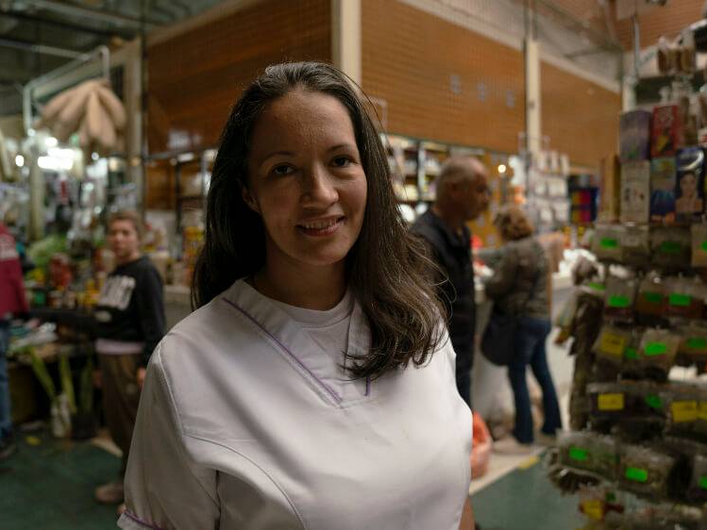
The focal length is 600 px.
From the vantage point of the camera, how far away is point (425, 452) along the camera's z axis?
3.43 feet

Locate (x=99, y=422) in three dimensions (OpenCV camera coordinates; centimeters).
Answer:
(-203, 127, 483)

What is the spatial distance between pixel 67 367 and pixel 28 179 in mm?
2769

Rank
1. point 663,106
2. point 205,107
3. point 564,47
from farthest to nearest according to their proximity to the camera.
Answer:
point 564,47
point 205,107
point 663,106

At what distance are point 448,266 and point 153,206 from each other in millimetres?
3653

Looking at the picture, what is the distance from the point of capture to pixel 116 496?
3456 mm

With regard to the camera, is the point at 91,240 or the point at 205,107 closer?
the point at 205,107

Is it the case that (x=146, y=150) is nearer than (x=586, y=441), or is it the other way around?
(x=586, y=441)

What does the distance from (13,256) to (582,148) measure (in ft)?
20.2

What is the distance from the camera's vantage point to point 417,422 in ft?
3.52

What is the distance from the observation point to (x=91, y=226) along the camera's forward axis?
5.79m

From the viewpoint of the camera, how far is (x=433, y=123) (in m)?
4.78

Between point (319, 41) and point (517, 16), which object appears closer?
point (319, 41)

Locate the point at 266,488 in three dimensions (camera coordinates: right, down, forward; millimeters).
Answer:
(-127, 328, 884)

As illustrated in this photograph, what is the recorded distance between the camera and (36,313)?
4943 mm

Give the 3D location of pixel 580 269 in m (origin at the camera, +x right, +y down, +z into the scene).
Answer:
(1.10, 0.02, 2.94)

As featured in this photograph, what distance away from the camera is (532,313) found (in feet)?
13.9

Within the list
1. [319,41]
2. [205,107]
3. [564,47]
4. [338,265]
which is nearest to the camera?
[338,265]

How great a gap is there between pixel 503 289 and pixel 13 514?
3255 mm

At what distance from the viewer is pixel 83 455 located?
423 centimetres

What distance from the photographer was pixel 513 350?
422cm

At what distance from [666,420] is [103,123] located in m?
4.67

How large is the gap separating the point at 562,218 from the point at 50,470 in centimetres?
516
